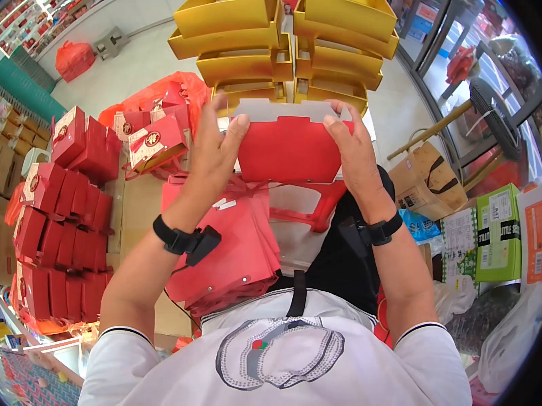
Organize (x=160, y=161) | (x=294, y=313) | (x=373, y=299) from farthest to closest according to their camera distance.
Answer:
(x=160, y=161), (x=373, y=299), (x=294, y=313)

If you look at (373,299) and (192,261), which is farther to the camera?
(373,299)

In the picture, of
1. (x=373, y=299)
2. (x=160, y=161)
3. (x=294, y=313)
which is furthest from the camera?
(x=160, y=161)

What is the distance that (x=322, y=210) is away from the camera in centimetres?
65.1

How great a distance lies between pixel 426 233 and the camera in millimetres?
623

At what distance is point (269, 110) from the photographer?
0.890ft

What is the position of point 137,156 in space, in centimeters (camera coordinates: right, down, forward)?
(-38.5, -13.7, 50.8)

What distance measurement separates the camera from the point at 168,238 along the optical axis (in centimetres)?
25.7

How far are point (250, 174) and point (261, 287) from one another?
8.77 inches

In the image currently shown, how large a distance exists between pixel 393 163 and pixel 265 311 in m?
0.969

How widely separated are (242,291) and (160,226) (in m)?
0.212

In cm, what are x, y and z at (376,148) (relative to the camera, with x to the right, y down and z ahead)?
(54.7, -27.5, 94.7)

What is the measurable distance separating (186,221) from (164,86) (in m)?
0.830

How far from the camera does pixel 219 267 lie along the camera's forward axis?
1.266 feet

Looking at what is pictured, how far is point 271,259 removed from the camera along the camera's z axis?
399 millimetres

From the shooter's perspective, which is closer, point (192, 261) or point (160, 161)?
point (192, 261)

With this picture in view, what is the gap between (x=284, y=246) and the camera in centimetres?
87.6

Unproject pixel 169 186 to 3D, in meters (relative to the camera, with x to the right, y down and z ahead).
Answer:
(-0.216, -0.036, 0.407)

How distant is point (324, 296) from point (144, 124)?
2.718 feet

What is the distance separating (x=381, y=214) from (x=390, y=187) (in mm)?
285

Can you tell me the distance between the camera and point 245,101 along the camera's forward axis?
0.279 metres

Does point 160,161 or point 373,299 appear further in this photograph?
point 160,161

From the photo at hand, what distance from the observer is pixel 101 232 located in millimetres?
522
